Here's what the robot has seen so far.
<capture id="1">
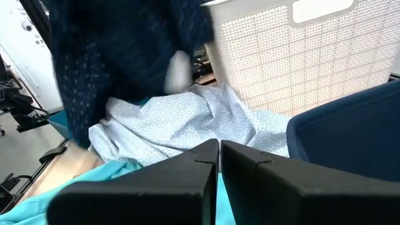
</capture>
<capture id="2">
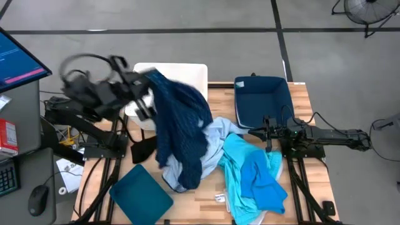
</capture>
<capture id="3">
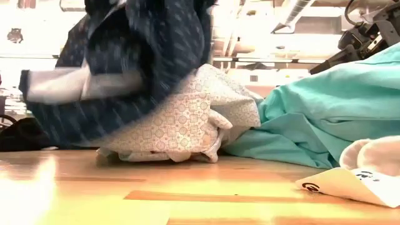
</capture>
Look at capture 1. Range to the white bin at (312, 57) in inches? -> Roughly 11.0 inches.
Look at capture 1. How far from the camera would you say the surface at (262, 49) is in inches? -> Roughly 10.3 inches.
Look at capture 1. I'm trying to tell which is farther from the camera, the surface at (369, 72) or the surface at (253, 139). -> The surface at (369, 72).
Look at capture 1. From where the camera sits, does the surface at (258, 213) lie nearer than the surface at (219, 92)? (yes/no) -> Yes.
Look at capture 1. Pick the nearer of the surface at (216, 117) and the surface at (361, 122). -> The surface at (361, 122).
